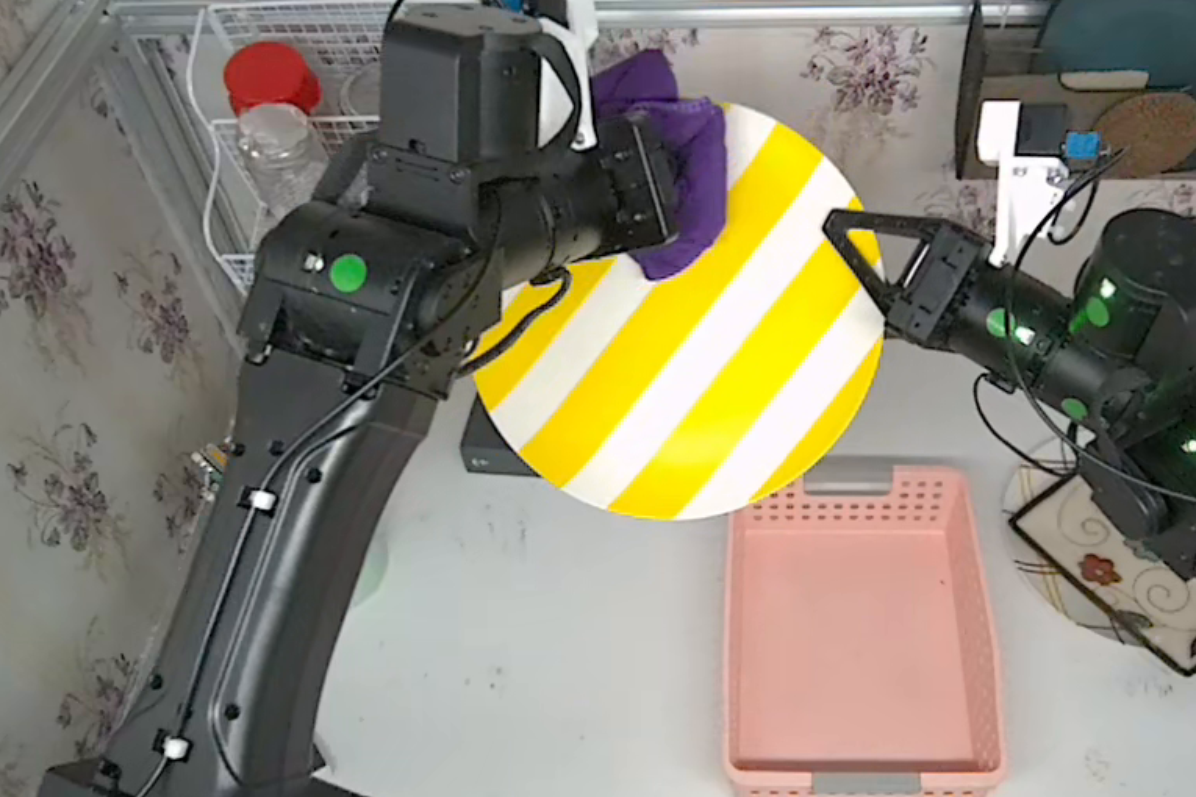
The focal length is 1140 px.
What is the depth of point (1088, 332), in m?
0.560
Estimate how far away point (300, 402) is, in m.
0.439
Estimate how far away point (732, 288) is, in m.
0.679
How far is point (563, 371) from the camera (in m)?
0.688
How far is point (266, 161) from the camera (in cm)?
86.1
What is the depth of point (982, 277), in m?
0.619
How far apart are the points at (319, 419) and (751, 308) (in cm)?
30.1
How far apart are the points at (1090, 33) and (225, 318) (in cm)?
90.5
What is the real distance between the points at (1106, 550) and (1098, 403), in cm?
47.1
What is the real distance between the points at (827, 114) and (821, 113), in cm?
0.6
